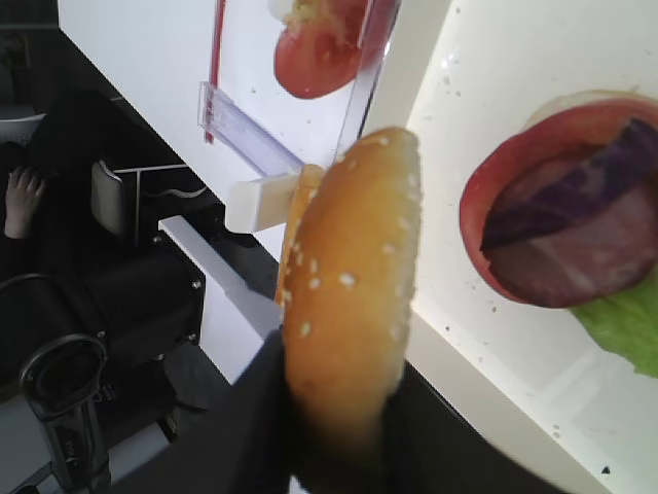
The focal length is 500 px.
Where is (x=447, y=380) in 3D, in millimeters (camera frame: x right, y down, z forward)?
(62, 80, 271)

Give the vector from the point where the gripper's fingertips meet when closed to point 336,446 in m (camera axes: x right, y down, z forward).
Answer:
(0.001, 0.001, -0.040)

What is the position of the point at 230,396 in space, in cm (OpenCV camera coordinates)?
(-1.6, 2.6, 8.1)

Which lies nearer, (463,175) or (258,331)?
(463,175)

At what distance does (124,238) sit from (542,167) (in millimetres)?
1809

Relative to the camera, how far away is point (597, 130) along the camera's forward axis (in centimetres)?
17.3

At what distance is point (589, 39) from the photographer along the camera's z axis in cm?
19.2

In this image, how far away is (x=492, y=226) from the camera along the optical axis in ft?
0.637

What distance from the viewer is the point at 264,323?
0.463m

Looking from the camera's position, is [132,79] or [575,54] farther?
[132,79]

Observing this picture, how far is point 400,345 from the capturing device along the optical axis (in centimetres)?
8.3

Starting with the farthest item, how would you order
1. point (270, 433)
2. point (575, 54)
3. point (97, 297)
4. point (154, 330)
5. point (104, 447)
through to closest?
point (104, 447), point (154, 330), point (97, 297), point (575, 54), point (270, 433)

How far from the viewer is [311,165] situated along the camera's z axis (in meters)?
0.298

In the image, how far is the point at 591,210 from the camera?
170 millimetres

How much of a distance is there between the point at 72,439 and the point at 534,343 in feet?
1.418

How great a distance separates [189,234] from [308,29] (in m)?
0.296

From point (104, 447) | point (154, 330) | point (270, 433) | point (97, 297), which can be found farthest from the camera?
point (104, 447)

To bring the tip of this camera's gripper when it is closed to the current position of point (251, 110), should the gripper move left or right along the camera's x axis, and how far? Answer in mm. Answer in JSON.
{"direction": "left", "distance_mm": 60}

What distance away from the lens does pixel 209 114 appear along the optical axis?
16.15 inches

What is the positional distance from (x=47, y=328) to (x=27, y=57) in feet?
13.372

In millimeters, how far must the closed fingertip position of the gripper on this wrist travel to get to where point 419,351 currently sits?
174

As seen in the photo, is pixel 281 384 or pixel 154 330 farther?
pixel 154 330

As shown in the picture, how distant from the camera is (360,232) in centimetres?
8.1

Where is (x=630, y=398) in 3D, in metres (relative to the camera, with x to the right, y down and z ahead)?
(0.127, 0.071, 0.216)

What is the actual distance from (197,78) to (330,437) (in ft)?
1.290

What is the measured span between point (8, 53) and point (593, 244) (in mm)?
4301

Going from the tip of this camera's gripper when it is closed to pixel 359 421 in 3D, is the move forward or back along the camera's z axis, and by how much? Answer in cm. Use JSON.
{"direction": "back", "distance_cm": 4.0}
